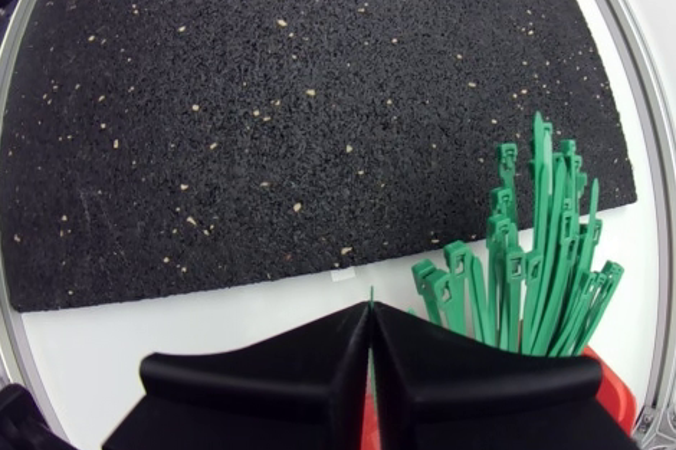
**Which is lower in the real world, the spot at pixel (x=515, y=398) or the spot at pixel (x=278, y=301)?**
the spot at pixel (x=278, y=301)

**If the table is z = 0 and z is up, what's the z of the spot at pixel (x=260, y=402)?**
around 16.0 centimeters

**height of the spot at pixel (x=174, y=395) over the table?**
around 15.7 centimeters

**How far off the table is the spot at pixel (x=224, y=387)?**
around 15.9 centimeters

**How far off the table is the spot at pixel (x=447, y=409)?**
around 16.6 centimeters

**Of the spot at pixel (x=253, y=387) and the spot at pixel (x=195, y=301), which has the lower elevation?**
the spot at pixel (x=195, y=301)

